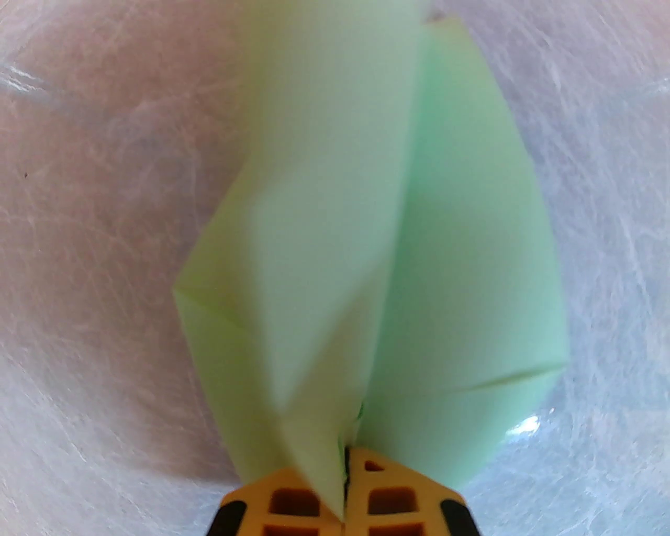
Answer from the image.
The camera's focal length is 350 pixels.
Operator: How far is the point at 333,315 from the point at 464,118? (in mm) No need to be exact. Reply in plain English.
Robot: A straight line from the point at 333,315 to the point at 464,118 would be 65 millimetres long.
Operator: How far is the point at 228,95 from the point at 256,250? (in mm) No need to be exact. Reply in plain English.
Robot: A straight line from the point at 228,95 to the point at 256,250 would be 46 millimetres long.
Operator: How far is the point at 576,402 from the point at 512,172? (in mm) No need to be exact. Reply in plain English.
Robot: A straight line from the point at 576,402 to the point at 512,172 would be 82 millimetres long.
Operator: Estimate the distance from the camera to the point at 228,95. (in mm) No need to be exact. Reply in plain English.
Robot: The z-distance from the camera to the point at 228,95 is 85 millimetres.
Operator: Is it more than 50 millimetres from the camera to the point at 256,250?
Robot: yes
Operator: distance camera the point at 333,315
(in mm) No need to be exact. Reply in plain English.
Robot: In camera coordinates, the point at 333,315 has a depth of 90 millimetres.
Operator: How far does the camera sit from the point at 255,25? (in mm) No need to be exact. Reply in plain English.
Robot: The estimated depth of the point at 255,25 from the camera is 83 millimetres.
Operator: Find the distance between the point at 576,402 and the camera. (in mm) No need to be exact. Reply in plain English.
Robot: The range from the camera to the point at 576,402 is 94 millimetres.
